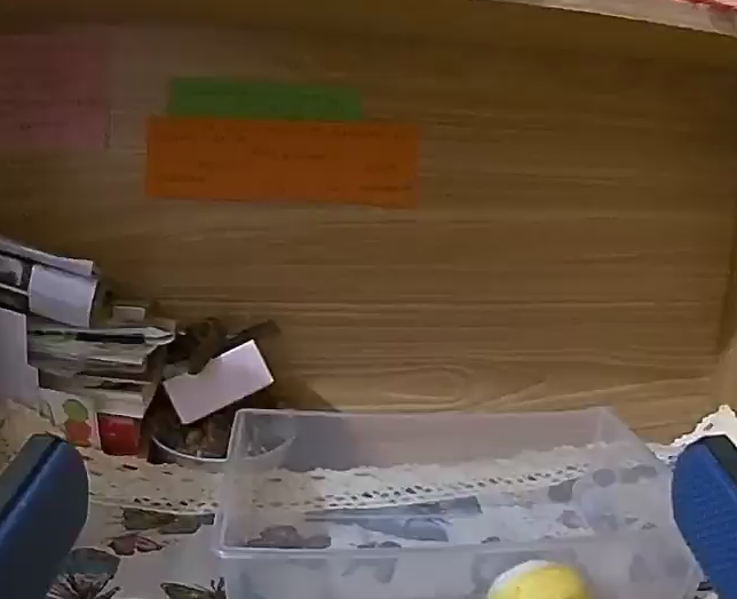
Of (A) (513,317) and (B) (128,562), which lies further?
(A) (513,317)

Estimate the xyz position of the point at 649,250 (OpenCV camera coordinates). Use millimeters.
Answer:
(251, -41, 594)

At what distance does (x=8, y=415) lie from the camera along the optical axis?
399 mm

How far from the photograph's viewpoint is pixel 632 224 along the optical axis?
584 mm

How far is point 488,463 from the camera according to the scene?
499 millimetres

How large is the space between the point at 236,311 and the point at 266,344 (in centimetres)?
3.6

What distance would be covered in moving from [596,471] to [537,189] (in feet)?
0.759

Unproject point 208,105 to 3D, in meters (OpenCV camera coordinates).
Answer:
(-0.118, -0.142, 0.495)

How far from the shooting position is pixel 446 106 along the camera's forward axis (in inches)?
20.78

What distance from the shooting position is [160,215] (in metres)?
0.511

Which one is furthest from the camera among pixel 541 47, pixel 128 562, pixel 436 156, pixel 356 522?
pixel 436 156

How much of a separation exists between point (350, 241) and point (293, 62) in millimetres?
144

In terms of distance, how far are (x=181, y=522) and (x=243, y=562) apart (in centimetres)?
14.1

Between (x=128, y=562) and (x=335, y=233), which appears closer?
(x=128, y=562)

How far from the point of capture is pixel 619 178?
57.0cm

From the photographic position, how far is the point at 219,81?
49.2cm

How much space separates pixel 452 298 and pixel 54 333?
1.028 ft

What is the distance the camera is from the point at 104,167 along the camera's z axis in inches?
19.39

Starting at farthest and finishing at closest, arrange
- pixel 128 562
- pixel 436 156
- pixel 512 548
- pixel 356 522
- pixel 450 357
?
pixel 450 357 → pixel 436 156 → pixel 356 522 → pixel 128 562 → pixel 512 548

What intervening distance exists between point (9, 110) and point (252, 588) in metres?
0.382

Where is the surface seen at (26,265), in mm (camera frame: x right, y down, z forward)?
(-198, -17, 374)

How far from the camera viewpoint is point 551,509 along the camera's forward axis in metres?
0.479

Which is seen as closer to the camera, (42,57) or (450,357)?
(42,57)
